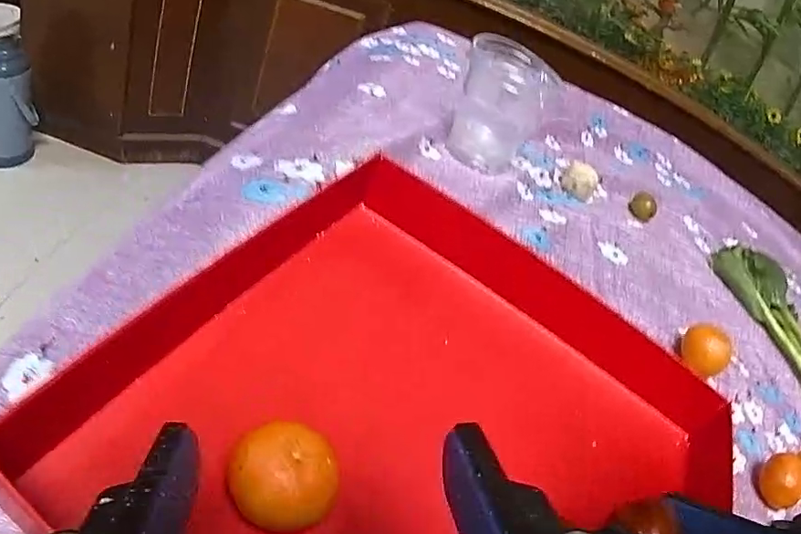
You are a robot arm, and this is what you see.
Measure the width of the orange at (280,470) from the image. Reply in plain English. The orange at (280,470) is roughly 3.2cm across.
